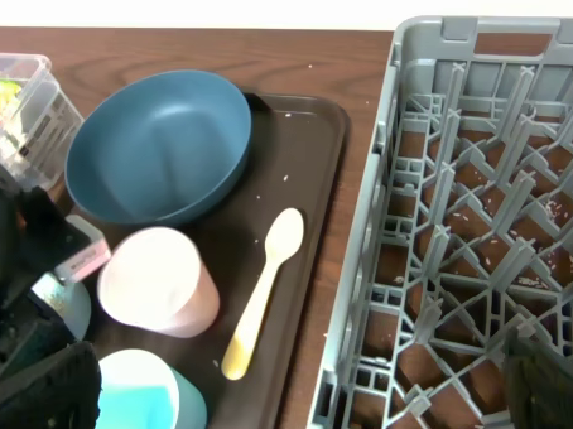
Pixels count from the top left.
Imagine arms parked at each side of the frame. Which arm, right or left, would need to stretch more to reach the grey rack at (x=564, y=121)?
Left
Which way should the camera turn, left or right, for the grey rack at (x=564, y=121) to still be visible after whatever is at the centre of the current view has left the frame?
Right
